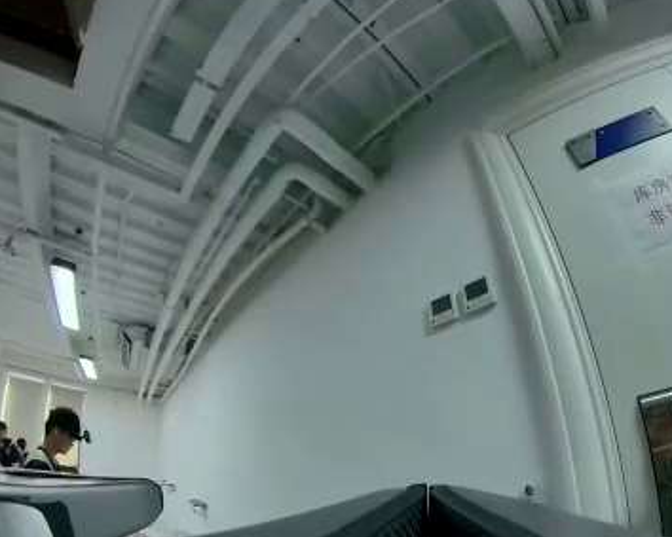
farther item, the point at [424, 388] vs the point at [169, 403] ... The point at [169, 403].
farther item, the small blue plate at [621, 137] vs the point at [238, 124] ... The point at [238, 124].
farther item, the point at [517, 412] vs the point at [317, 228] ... The point at [317, 228].
